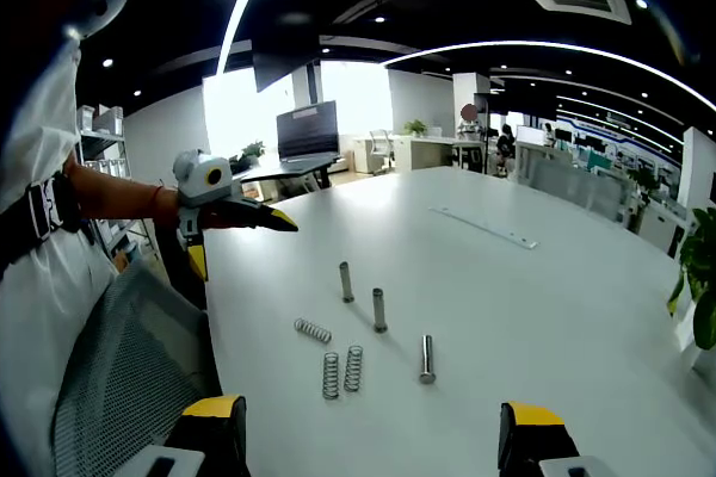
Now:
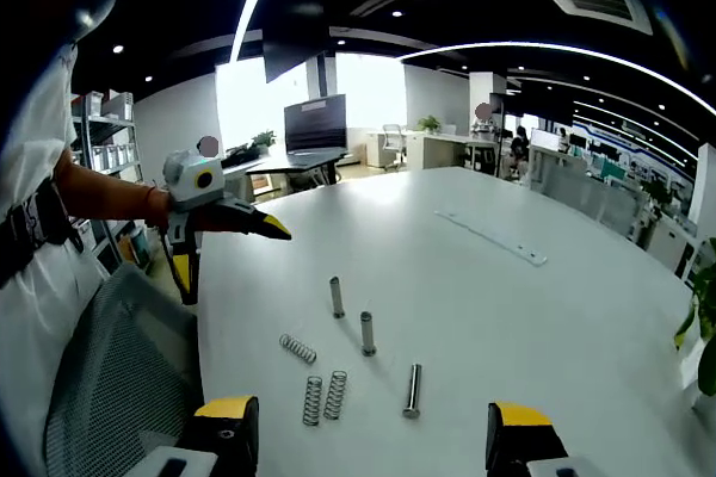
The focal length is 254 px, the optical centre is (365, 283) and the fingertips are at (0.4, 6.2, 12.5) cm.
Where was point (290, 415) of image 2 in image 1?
[309, 391]
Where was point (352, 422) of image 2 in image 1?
[370, 393]
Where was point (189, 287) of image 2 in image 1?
[204, 275]
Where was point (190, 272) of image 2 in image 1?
[205, 260]
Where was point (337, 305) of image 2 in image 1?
[346, 290]
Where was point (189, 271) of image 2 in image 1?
[204, 260]
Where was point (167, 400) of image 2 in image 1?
[179, 389]
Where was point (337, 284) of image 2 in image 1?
[346, 269]
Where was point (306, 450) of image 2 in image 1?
[326, 422]
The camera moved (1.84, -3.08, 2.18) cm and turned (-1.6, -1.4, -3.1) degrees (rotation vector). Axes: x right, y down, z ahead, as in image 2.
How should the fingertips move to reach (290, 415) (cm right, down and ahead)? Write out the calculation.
Match in image 1: (309, 391)
Lens distortion: too large to triangulate
Estimated depth ≈ 22.1 cm
Right of the camera ≈ -7.5 cm
Down from the camera ≈ 13.2 cm
Offset = (right, down, depth) - fingertips = (-7.5, 13.2, 22.1) - (0.4, 6.2, 12.5) = (-7.9, 7.0, 9.6) cm
Between the fingers? no
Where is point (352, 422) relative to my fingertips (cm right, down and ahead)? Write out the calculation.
Match in image 1: (370, 393)
Lens distortion: too large to triangulate
Estimated depth ≈ 21.6 cm
Right of the camera ≈ -1.3 cm
Down from the camera ≈ 13.3 cm
Offset = (right, down, depth) - fingertips = (-1.3, 13.3, 21.6) - (0.4, 6.2, 12.5) = (-1.7, 7.1, 9.1) cm
Between the fingers? no
